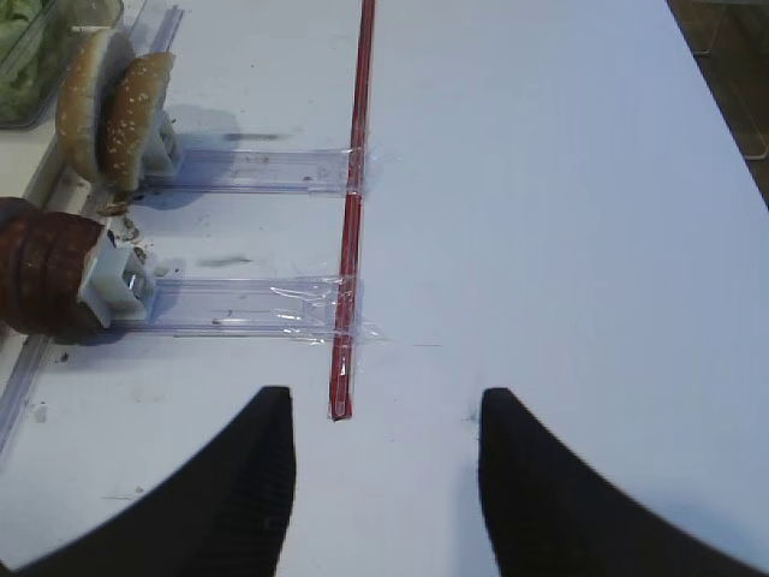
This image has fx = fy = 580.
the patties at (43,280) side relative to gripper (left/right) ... left
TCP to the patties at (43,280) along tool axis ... 16.3 cm
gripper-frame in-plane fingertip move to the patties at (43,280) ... left 16.3 cm, down 3.4 cm
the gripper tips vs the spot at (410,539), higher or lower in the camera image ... higher
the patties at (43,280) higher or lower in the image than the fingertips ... higher
